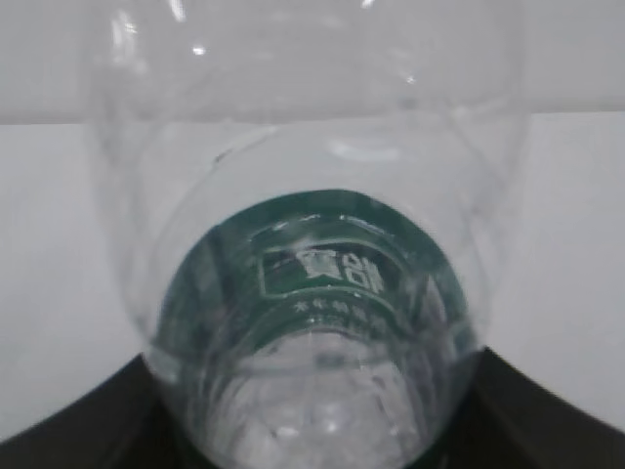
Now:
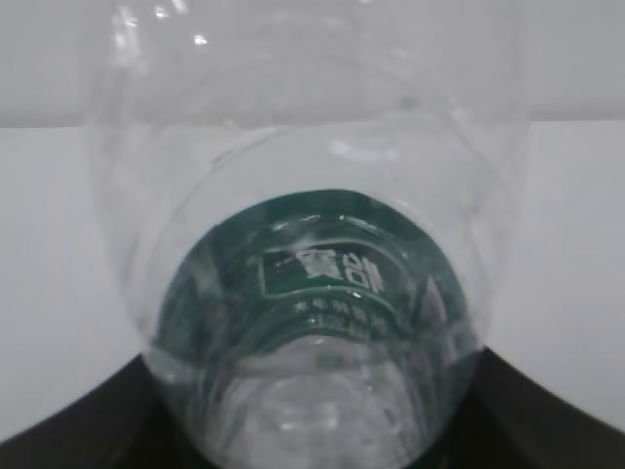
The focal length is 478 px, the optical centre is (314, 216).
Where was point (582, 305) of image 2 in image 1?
[517, 241]
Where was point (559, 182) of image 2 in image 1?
[513, 161]
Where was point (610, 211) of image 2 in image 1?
[546, 181]
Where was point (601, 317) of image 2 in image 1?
[528, 247]
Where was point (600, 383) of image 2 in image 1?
[521, 284]
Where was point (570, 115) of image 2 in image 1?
[532, 109]
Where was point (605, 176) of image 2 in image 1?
[548, 156]
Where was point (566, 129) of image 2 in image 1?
[525, 120]
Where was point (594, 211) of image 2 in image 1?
[535, 181]
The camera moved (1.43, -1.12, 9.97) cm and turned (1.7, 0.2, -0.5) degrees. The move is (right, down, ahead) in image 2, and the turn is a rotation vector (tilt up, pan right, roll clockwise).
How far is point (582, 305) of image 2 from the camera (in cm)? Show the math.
Match in image 1: (517, 241)
Lens distortion: small
With the camera's turn undone = (517, 241) rotated by (-1.7, -0.2, 0.5) degrees = (515, 257)
Parallax in x = 515 − 582 = -67 px
Pixels from centre = 515 − 314 = 201 px
Depth = (focal length × move right − pixels from centre × move ahead) / parallax = (478 × 1.43 − 201 × 9.97) / (-67) = (683.54 − 2003.97) / (-67) = -1320.43 / (-67) = 19.7 cm
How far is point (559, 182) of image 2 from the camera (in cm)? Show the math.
Match in image 1: (513, 161)
Lens distortion: small
With the camera's turn undone = (513, 161) rotated by (-1.7, -0.2, 0.5) degrees = (511, 177)
Parallax in x = 511 − 559 = -48 px
Pixels from centre = 511 − 314 = 197 px
Depth = (focal length × move right − pixels from centre × move ahead) / parallax = (478 × 1.43 − 197 × 9.97) / (-48) = (683.54 − 1964.09) / (-48) = -1280.55 / (-48) = 26.7 cm
